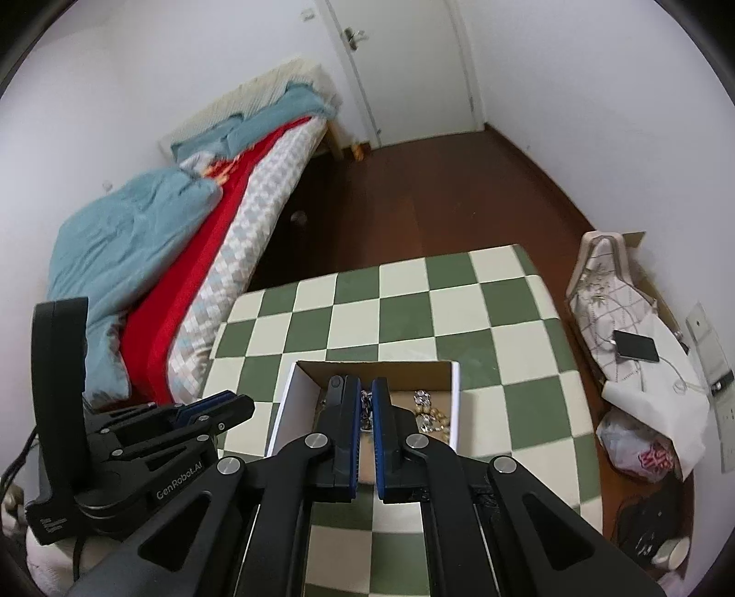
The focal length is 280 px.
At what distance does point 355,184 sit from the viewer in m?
1.672

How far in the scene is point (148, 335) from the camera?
19.00 inches

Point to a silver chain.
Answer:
(365, 409)

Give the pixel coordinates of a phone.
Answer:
[636,347]

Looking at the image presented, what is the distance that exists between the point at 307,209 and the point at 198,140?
127.5cm

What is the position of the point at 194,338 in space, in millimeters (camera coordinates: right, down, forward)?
(-348, 52, 499)

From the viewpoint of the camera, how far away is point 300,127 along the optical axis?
131.7 cm

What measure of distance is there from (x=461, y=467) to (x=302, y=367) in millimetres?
274

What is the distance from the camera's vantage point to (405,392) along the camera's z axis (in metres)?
0.326

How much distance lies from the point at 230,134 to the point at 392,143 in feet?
4.118

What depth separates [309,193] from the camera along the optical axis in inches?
70.30

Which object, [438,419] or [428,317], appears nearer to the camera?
[438,419]

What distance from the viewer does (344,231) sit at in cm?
136.7

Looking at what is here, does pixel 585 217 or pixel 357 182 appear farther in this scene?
pixel 357 182

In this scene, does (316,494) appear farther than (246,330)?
No

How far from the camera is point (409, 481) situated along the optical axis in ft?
0.214

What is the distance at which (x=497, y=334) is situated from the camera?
1.105ft

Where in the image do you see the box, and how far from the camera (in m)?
(294,400), 0.302 m

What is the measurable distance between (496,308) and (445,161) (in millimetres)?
1576

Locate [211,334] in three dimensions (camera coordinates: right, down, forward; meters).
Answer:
(-0.321, 0.045, 0.527)
